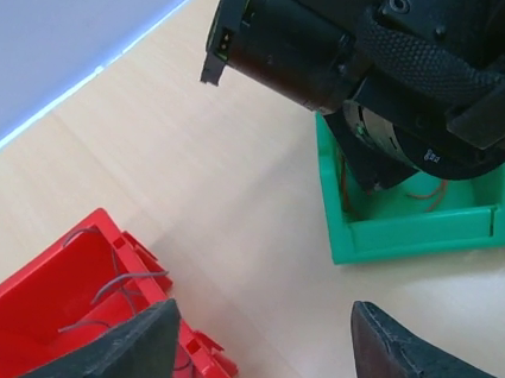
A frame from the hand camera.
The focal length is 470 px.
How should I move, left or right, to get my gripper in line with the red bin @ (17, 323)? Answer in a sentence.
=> The answer is left.
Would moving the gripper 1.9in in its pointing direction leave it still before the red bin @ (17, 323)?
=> yes
